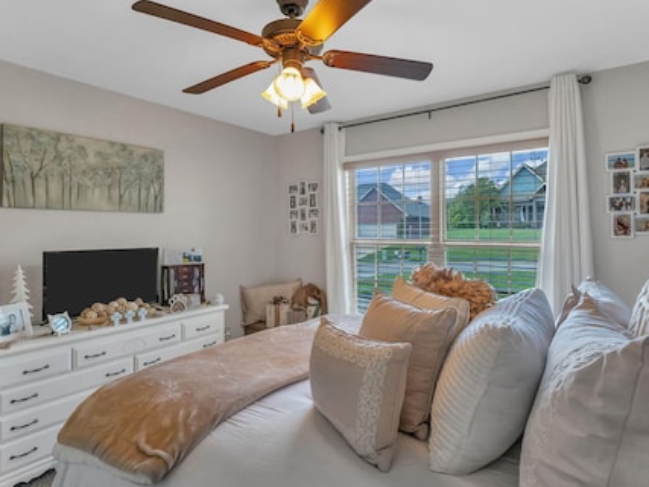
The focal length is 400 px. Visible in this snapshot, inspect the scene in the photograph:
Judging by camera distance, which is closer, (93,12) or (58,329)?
(93,12)

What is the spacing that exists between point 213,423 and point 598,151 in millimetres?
2916

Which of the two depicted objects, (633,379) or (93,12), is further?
(93,12)

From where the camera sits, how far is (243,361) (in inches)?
71.9

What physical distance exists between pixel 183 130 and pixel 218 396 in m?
2.82

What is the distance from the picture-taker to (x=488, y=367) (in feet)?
3.33

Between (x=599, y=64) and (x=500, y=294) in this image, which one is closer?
(x=599, y=64)

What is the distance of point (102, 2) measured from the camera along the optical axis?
6.42 ft

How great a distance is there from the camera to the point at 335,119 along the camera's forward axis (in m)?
3.89

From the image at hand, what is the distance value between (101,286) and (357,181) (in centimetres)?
239

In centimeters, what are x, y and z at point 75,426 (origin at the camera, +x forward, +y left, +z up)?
(147, 86, -64)

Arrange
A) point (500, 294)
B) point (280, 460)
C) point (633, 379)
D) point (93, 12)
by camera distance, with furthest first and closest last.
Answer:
point (500, 294) > point (93, 12) > point (280, 460) > point (633, 379)

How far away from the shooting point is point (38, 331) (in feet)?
8.53

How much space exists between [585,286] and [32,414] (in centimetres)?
298

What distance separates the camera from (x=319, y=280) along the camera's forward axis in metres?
4.19

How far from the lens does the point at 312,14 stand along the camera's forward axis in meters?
1.50

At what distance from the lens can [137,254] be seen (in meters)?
3.20

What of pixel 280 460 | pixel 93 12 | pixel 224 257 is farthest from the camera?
pixel 224 257

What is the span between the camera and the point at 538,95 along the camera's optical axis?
2.92 metres

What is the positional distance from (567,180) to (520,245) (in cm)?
65

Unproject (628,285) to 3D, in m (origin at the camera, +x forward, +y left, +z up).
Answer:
(2.64, -2.07, -0.28)

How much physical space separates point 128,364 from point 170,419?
1.69m

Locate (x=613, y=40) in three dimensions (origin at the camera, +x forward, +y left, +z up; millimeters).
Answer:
(2243, -1685, 1182)
